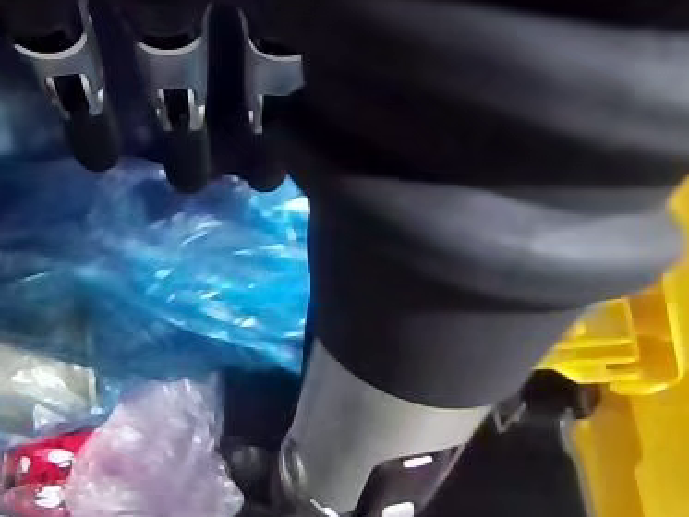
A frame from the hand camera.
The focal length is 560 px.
Estimate the distance between the camera and the spot at pixel (x=505, y=285). Reply in plain English.

Somewhere near 76 millimetres.

Compute the depth of the blue bag at pixel (x=152, y=274) in camera coordinates. Reply in plain English.

Looks like 261 millimetres.

Can you tell how far the spot at pixel (x=599, y=152) is from the camera? Reply in plain English.

I'd say 65 millimetres.

